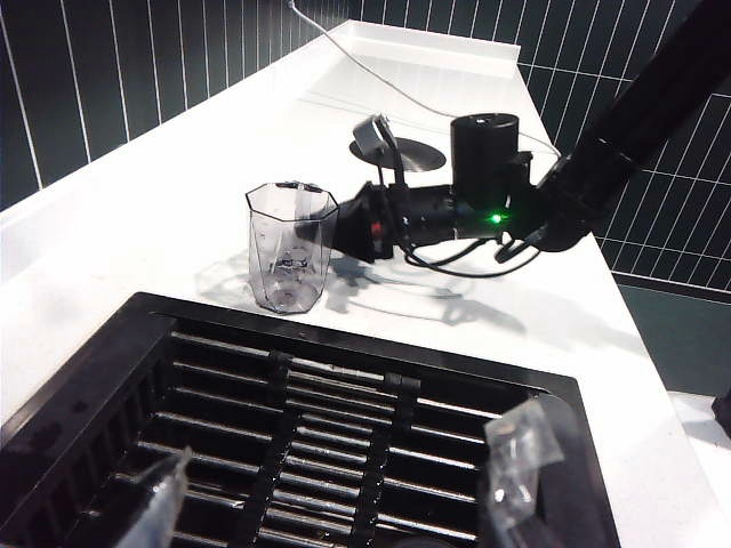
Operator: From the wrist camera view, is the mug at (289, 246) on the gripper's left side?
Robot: Yes.
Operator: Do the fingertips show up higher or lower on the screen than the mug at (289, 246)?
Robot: Lower.
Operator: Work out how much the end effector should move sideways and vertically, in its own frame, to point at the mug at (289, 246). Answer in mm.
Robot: Left by 67 mm, down by 111 mm.
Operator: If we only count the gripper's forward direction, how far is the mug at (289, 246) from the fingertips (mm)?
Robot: 330 mm.
